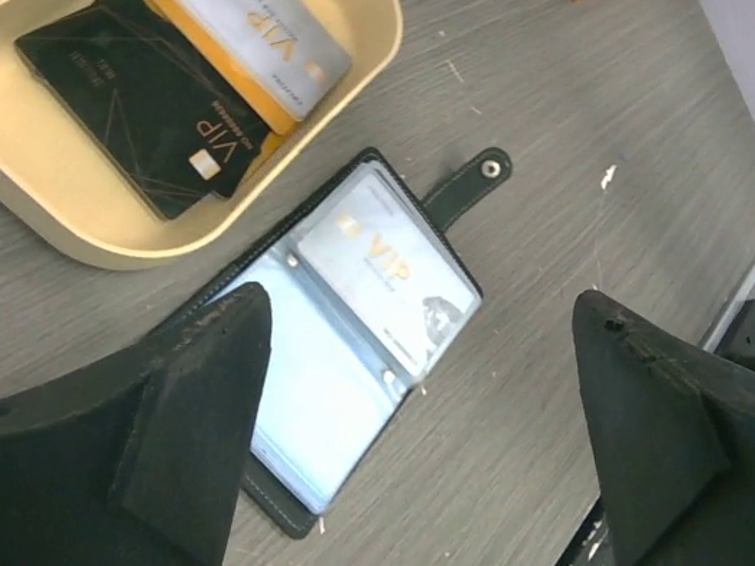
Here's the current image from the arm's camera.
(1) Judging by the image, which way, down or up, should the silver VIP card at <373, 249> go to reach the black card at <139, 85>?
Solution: Up
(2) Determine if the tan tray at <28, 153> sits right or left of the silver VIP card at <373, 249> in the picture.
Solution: Left
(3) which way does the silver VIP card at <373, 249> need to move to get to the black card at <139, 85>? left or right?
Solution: Left
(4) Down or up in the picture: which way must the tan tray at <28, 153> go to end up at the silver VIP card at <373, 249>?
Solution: Down
